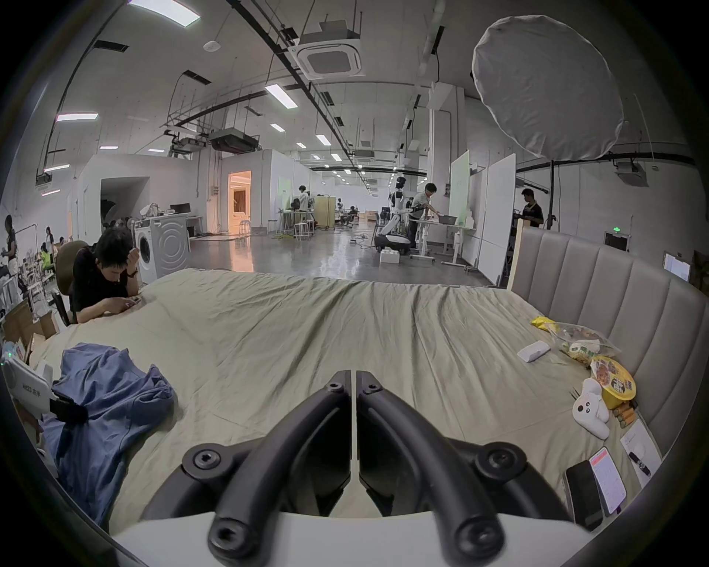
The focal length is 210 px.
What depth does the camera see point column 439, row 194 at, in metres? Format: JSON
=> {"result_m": 5.02}
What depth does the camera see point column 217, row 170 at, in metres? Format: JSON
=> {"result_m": 5.75}
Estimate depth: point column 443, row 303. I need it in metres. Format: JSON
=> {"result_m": 0.76}
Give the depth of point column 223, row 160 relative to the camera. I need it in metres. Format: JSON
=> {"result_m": 5.80}
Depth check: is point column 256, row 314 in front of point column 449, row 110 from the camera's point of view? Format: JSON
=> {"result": true}
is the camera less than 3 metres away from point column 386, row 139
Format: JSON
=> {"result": false}
